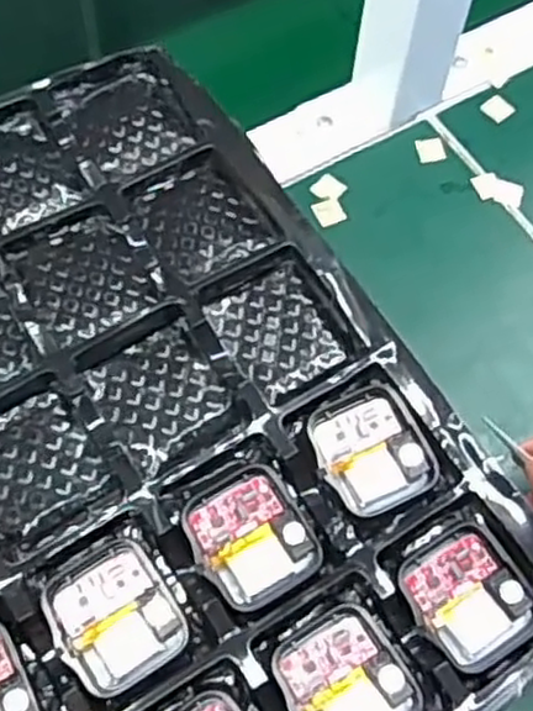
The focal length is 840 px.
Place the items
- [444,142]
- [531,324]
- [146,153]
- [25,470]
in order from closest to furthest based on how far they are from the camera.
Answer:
1. [25,470]
2. [146,153]
3. [531,324]
4. [444,142]

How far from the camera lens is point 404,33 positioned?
45.5 centimetres

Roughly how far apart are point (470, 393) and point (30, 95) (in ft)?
0.84

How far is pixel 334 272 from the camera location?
12.43 inches

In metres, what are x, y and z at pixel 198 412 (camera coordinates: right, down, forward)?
(-0.024, 0.020, 0.294)

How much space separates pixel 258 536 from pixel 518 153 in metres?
0.33

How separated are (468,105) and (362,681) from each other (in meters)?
0.37

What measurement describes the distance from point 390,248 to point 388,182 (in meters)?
0.04

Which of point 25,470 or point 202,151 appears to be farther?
point 202,151

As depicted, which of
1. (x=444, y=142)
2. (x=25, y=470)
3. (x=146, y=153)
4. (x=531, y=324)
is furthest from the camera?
(x=444, y=142)

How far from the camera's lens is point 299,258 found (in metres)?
0.32

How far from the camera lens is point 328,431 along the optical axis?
0.967 feet

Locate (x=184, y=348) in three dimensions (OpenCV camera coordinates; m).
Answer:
(-0.030, -0.002, 0.306)

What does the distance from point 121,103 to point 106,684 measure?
0.750 ft

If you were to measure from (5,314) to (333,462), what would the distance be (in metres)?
0.13

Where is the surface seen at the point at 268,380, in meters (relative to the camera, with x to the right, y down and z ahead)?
(0.001, 0.009, 0.303)

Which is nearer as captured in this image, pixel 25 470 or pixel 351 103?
pixel 25 470

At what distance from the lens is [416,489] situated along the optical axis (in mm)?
289

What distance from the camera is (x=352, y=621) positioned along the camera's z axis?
26.8 centimetres

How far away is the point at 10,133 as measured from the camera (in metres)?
0.35

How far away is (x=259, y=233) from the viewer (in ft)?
1.08

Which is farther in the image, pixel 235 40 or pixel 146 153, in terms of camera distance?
pixel 235 40

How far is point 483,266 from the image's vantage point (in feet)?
1.55
